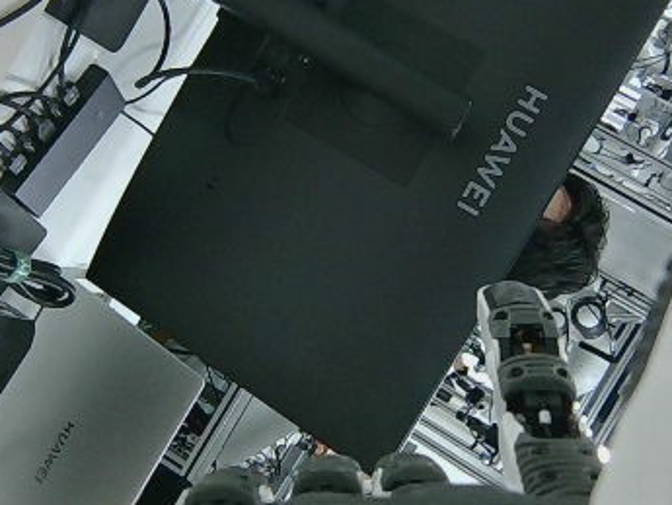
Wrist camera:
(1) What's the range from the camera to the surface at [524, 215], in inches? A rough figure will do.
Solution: 27 inches.
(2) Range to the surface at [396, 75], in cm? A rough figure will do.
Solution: 63 centimeters.
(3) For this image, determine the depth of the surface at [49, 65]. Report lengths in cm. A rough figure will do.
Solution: 76 centimeters.
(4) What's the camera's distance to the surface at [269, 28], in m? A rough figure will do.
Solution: 0.65 meters.
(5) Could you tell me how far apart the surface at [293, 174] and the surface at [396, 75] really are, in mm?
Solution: 138 millimeters.
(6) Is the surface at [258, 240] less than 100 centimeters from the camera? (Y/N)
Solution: Y.
